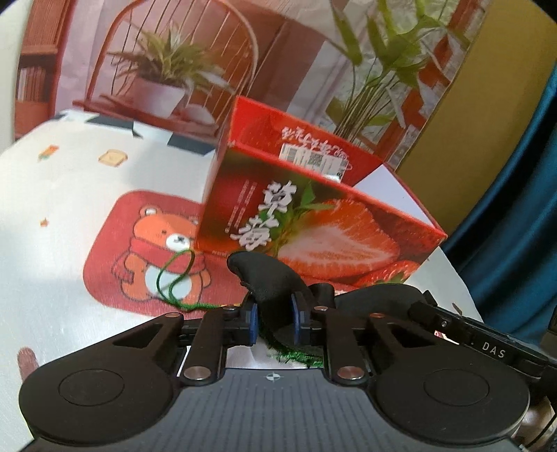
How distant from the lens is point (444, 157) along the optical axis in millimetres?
654

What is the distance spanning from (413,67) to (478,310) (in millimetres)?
660

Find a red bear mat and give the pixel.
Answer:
(153, 250)

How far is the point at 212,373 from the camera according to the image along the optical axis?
2.34 inches

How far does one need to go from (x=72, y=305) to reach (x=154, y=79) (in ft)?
1.860

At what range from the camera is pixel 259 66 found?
525mm

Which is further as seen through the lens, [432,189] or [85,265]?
[432,189]

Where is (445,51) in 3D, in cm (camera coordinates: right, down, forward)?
(49.0, -52.2, 48.1)

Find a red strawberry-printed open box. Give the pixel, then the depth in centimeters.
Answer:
(313,222), 26.5 centimeters

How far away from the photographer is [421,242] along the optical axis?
0.990ft

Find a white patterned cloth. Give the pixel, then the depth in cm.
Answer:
[70,194], 24.5 cm

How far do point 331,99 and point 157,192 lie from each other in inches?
19.78

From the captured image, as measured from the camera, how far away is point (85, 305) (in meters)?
0.173

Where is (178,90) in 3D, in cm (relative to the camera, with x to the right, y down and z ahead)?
(-23.4, -35.2, 53.5)

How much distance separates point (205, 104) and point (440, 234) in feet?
1.894

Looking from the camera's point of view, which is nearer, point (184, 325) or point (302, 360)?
point (184, 325)

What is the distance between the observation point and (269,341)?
0.743ft

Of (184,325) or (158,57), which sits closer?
(184,325)

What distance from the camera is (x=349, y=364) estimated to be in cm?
6.3

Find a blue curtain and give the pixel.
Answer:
(522, 208)

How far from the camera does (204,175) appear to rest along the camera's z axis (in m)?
0.401
